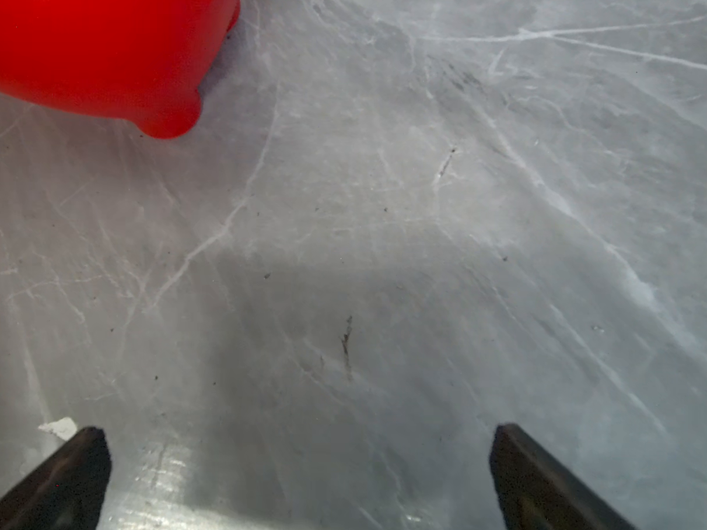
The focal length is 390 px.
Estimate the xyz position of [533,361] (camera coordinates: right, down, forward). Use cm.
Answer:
(6.3, 3.1, 15.7)

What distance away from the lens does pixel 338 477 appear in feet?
0.47

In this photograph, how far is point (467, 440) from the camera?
0.15 m

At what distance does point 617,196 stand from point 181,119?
172 millimetres

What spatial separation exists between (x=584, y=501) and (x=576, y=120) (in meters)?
0.14

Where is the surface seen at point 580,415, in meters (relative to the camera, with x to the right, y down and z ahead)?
(0.078, 0.048, 0.156)

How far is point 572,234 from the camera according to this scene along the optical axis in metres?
0.16

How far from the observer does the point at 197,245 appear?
14.6cm

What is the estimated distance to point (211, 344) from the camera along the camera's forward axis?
0.14m

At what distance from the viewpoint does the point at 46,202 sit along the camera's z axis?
14.0 cm

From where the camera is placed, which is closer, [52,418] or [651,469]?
[52,418]

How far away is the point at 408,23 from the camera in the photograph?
16.6cm

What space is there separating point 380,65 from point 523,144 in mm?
66

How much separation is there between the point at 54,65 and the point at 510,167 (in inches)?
6.21

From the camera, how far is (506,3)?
17.2cm

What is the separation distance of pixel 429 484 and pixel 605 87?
0.16 meters

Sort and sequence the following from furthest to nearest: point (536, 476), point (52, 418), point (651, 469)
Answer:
point (651, 469)
point (52, 418)
point (536, 476)

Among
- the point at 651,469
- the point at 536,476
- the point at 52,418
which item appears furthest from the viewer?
the point at 651,469

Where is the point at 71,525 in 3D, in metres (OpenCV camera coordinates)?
(-0.060, 0.051, 0.080)

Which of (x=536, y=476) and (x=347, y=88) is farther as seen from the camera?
(x=347, y=88)

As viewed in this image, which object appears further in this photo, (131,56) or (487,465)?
(487,465)

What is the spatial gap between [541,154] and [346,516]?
0.15m

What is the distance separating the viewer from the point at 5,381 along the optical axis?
0.436 feet
